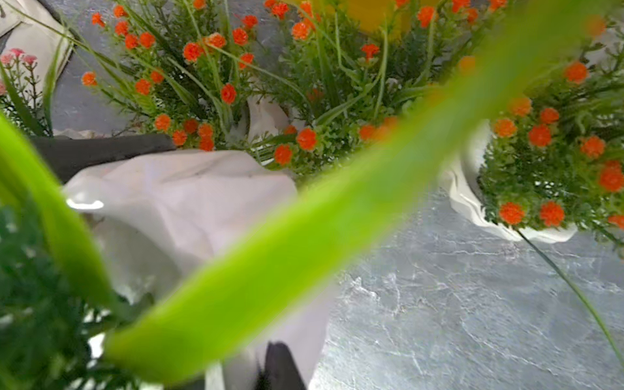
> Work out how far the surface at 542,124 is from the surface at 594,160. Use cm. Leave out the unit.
2.2
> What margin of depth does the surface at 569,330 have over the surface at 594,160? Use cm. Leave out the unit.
14.2
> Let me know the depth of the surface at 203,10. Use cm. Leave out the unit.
22.0
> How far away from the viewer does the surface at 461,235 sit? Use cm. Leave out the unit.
35.1
